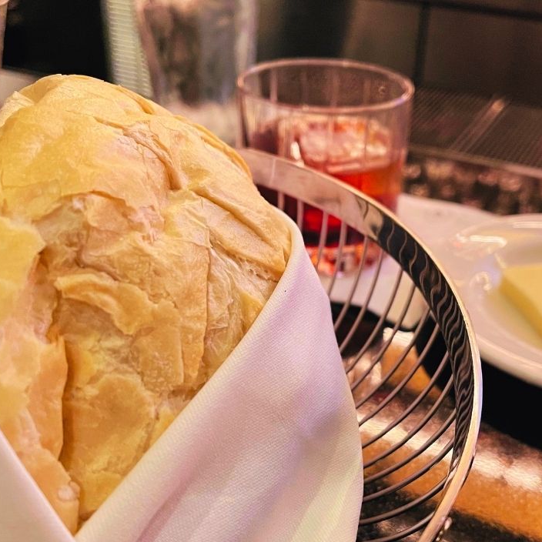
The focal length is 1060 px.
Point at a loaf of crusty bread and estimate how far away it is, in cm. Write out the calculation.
Position in the image: (93, 276)
Edges: (66, 520), (117, 87)
Span in pixels = √((117 − 66)² + (520 − 87)²) = 436 px
True span ≈ 12.5 cm
Depth = focal length × true span ÷ span in pixels = 1060 × 12.5 ÷ 436 = 30.4 cm
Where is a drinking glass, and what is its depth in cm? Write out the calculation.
Position in the image: (331, 140)
Edges: (306, 59), (369, 262)
Span in pixels = √((369 − 306)² + (262 − 59)²) = 213 px
True span ≈ 9.9 cm
Depth = focal length × true span ÷ span in pixels = 1060 × 9.9 ÷ 213 = 49.3 cm
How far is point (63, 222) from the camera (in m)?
0.30
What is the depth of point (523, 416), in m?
0.41
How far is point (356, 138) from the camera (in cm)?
48.8
